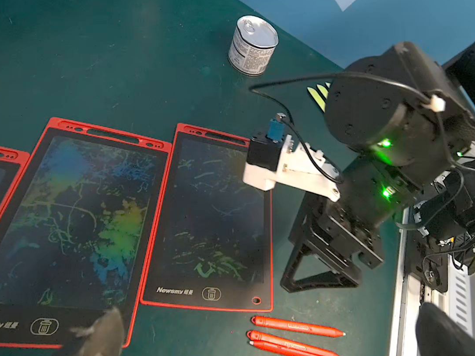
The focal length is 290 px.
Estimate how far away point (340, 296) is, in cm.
37.1
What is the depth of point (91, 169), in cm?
33.7
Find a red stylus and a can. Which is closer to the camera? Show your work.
Red stylus: at (255, 336), depth: about 31.3 cm
Can: at (255, 35), depth: about 48.4 cm
Comparison: 31.3 < 48.4
Answer: red stylus
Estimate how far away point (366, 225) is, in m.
0.257
